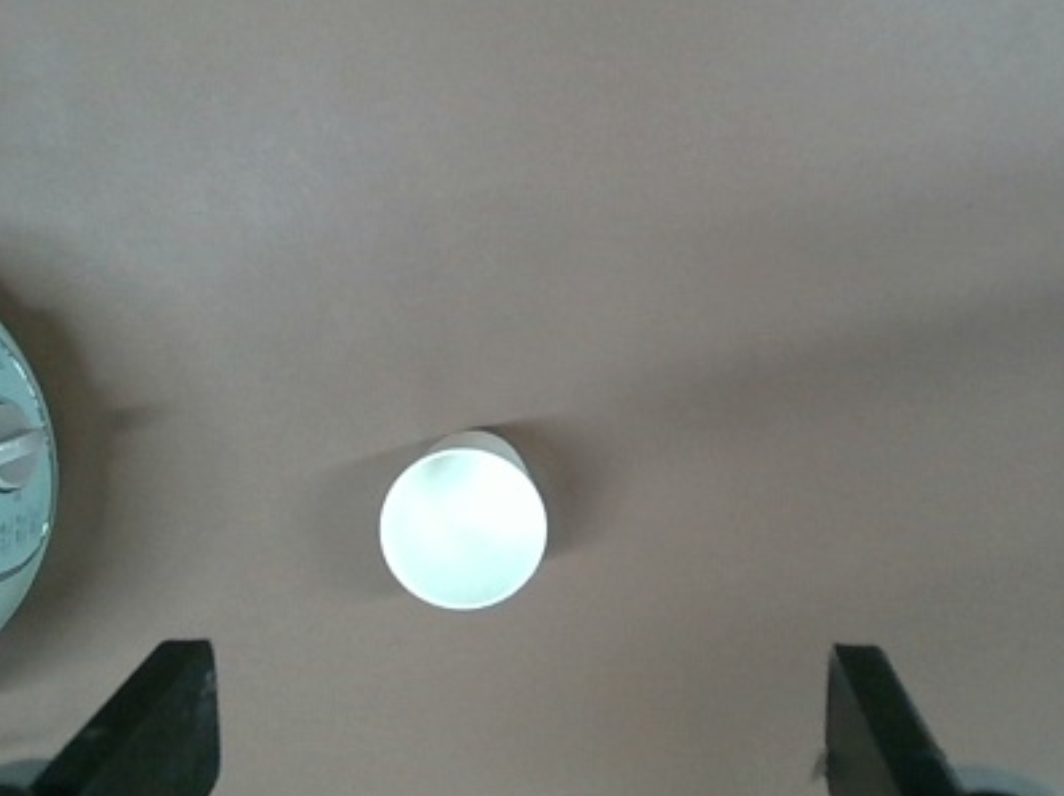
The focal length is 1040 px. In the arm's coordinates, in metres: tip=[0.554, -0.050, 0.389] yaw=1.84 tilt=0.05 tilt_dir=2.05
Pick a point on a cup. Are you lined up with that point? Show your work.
Cup: at (464, 526)
Going straight down, the gripper lands at: (531, 369)
Offset right in the image ≈ -0.032 m
Offset up in the image ≈ -0.062 m
Image right, in the arm's axes = (cos(yaw), sin(yaw)) = (cos(1.84), sin(1.84)) = (-0.266, 0.964)
Image up, in the arm's axes = (-sin(yaw), cos(yaw)) = (-0.964, -0.266)
Move = offset right × image right + offset up × image up = -0.032 × (-0.266, 0.964) + (-0.062) × (-0.964, -0.266) = (0.068, -0.014) m
Target = tip + move = (0.554, -0.050) + (0.068, -0.014) = (0.622, -0.064) m
Length of the move = √(0.068² + (-0.014)²) = 0.069 m
Lined up (within 0.02 m)? 0.069 ≥ 0.02, so no
